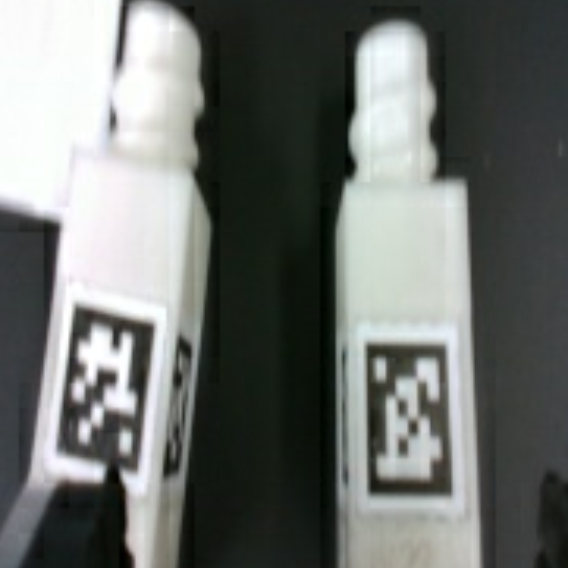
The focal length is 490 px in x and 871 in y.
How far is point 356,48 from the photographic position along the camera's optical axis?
0.154 metres

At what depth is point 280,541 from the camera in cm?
14.2

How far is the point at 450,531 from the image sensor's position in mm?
113

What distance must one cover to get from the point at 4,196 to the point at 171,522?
0.251 feet

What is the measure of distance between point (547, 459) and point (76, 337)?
0.129 meters

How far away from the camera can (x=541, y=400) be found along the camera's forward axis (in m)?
0.144

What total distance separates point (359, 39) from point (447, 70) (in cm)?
2.8

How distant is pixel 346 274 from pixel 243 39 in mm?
62

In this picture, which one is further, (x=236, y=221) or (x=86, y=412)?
(x=236, y=221)

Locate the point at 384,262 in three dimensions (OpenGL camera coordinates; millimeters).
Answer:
(24, 3, -118)

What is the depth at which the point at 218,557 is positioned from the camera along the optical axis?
0.465 feet

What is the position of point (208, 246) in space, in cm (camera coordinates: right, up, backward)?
(-2.2, 0.6, -14.7)

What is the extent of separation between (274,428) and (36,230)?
79 mm

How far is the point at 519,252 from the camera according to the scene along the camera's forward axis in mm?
148

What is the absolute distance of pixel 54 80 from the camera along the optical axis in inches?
6.07

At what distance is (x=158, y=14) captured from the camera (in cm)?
13.0

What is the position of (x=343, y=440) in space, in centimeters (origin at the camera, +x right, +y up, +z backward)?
(1.5, -2.2, -12.4)

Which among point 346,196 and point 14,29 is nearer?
point 346,196

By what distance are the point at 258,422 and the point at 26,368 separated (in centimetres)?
6.8

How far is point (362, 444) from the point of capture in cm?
11.5

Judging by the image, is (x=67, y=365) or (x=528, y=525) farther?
(x=528, y=525)
